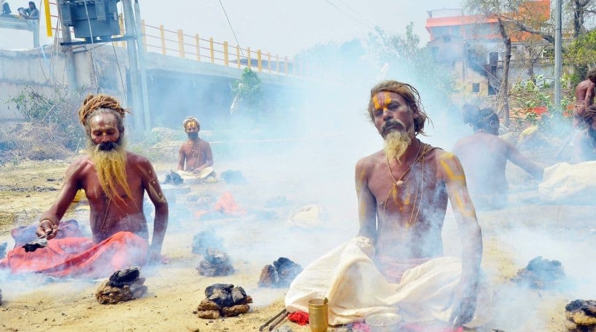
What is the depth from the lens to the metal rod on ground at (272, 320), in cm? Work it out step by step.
Opposite edges: (259, 331), (286, 310)
Physical size across the line of sight ≈ 24.1 cm
Apparent size = √((286 − 259)² + (331 − 310)²) = 34 px
Focal length ≈ 510 px
Distance from the camera = focal length × physical size / apparent size = 510 × 24.1 / 34 = 361.5 cm
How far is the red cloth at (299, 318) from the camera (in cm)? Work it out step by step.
Opposite edges: (287, 315), (308, 319)
Physical size across the line of sight ≈ 14.8 cm
Apparent size = √((308 − 287)² + (319 − 315)²) = 21 px
Distance from the camera = focal length × physical size / apparent size = 510 × 14.8 / 21 = 359.4 cm
